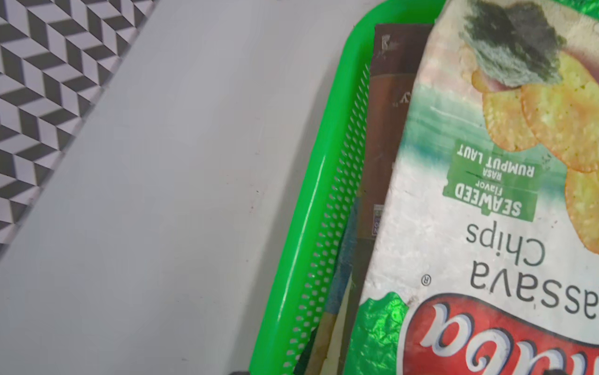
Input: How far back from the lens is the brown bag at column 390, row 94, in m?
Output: 0.212m
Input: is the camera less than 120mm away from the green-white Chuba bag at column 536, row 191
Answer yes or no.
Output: No
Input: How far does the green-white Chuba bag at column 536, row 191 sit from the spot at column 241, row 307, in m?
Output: 0.288m
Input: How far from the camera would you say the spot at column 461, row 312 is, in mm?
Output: 154mm
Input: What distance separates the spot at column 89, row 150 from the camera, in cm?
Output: 50.7cm
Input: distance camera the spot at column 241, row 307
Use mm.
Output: 339mm
